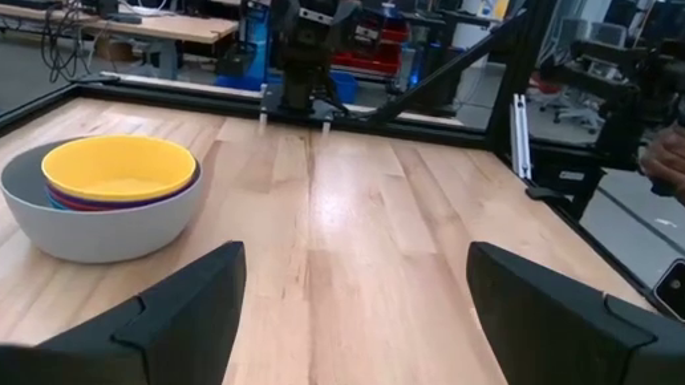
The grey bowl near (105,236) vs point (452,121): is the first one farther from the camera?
no
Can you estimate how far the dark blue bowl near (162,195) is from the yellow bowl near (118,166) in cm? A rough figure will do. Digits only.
11
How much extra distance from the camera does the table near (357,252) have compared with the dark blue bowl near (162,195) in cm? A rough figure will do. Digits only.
10
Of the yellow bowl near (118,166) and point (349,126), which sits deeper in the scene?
point (349,126)
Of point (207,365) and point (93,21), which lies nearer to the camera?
point (207,365)
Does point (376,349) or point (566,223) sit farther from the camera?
point (566,223)
